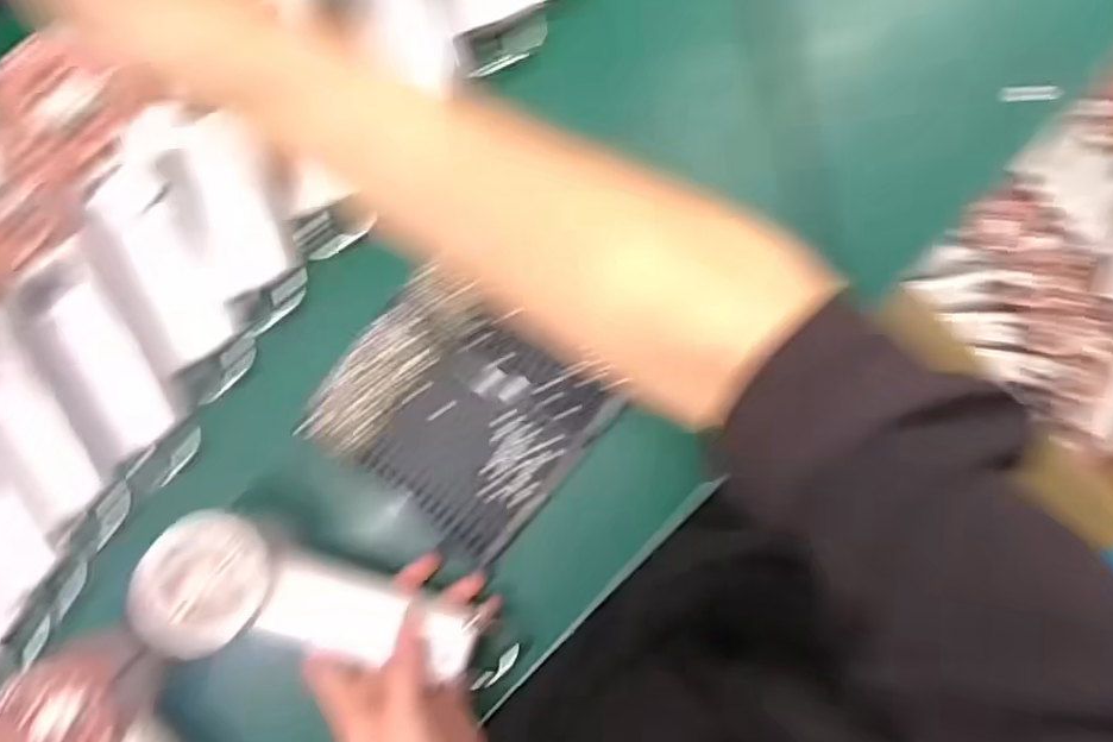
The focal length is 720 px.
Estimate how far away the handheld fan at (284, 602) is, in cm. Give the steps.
Opposite edges: (127, 586), (479, 618)
Actual span ≈ 19.0 cm
Span in pixels = sqrt((479 - 127)^2 + (618 - 586)^2) = 353 px
Depth = focal length * actual span / span in pixels = 720 * 19.0 / 353 = 38.8 cm
